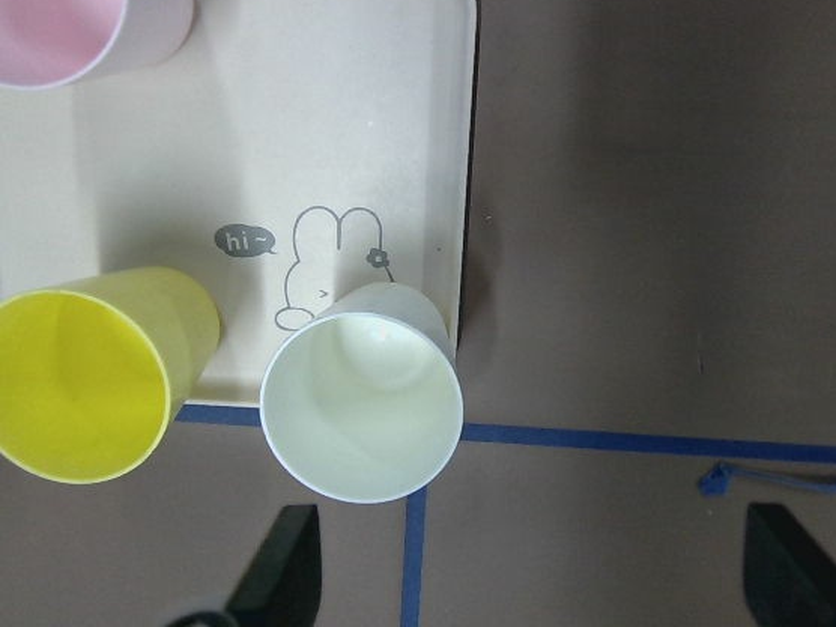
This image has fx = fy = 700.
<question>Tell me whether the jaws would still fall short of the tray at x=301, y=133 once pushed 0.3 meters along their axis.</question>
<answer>No.</answer>
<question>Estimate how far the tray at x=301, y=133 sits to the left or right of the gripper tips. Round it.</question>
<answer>10 centimeters left.</answer>
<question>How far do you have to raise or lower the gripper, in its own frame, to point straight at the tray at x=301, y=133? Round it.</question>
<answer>10 centimeters up.</answer>
